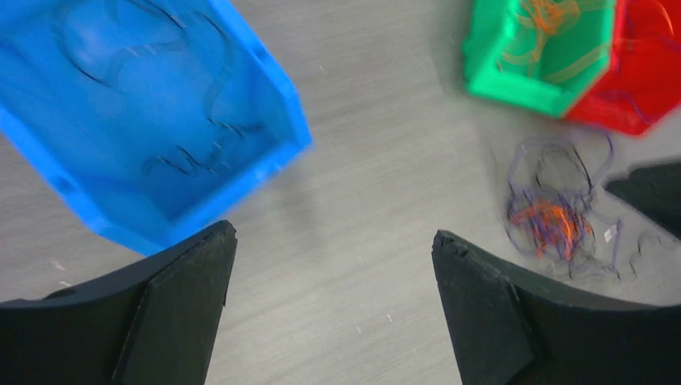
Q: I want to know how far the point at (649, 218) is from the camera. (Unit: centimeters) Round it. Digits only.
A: 29
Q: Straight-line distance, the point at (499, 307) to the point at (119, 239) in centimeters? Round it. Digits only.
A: 22
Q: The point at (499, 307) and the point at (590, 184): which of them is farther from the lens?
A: point at (590, 184)
